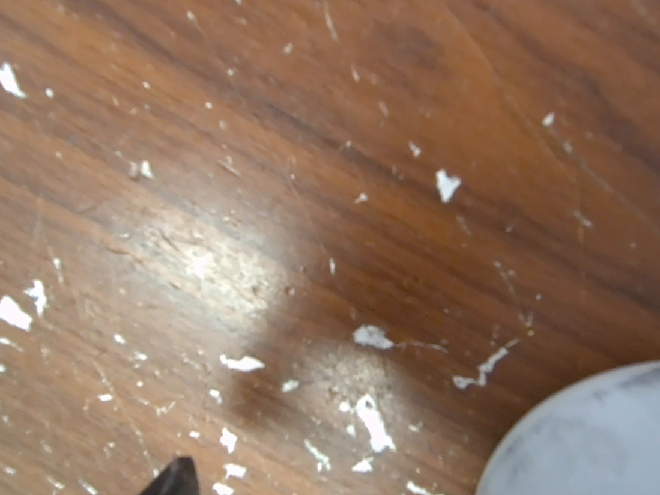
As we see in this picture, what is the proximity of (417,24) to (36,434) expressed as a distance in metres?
0.148

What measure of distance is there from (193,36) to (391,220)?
0.172ft

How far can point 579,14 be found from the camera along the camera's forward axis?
0.069 meters

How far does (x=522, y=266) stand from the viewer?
0.274ft

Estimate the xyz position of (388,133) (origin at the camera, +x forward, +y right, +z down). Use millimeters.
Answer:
(80, 12, -21)

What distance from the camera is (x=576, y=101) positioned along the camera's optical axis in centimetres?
7.3

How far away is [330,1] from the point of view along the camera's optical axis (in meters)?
0.074

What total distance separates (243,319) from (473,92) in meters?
0.068

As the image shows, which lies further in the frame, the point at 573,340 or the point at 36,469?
the point at 36,469

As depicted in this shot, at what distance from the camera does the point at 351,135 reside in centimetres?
8.1

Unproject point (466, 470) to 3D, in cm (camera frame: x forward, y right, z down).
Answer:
(10.1, 3.4, 5.2)

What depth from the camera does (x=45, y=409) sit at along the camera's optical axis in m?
0.119

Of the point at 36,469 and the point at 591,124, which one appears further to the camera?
the point at 36,469

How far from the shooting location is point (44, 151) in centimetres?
9.3

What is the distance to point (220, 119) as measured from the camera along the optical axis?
0.084 m

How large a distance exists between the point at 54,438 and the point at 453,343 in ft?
0.396

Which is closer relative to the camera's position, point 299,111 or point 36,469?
point 299,111

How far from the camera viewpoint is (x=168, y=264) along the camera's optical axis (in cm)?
9.7

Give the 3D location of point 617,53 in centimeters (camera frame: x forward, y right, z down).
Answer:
(7.0, 4.9, -3.1)

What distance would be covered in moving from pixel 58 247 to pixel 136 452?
6.0 centimetres

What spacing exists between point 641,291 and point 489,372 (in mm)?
33
